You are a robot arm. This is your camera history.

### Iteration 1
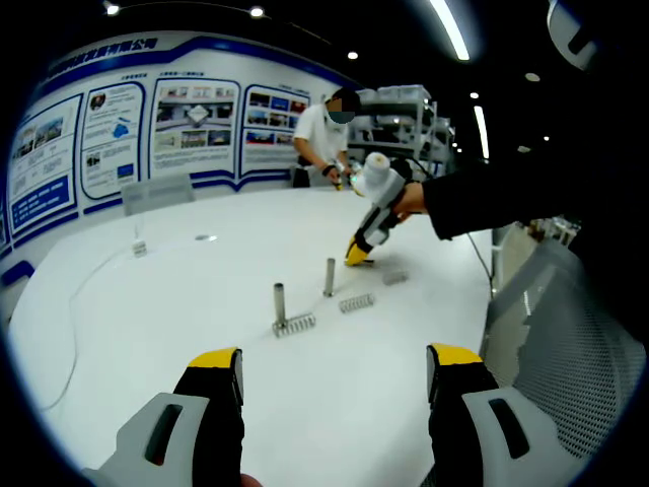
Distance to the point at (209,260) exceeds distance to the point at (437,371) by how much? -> ~302 millimeters
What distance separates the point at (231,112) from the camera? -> ~1728 millimeters
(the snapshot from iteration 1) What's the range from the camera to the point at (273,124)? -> ~2143 millimeters
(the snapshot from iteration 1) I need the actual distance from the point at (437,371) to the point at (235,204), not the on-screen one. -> ~932 millimeters

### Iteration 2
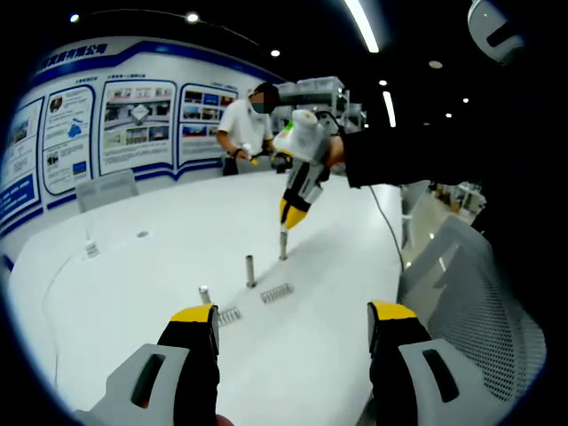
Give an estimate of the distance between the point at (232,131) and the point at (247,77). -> ~1803 millimeters
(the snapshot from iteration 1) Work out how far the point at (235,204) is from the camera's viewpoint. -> ~849 millimeters
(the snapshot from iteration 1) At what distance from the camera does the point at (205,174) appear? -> ~1812 millimeters
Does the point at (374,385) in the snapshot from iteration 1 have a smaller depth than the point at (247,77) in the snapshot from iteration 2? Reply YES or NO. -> YES
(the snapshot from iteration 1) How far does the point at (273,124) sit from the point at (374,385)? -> ~2627 millimeters
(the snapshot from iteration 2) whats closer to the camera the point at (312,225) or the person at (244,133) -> The point at (312,225)
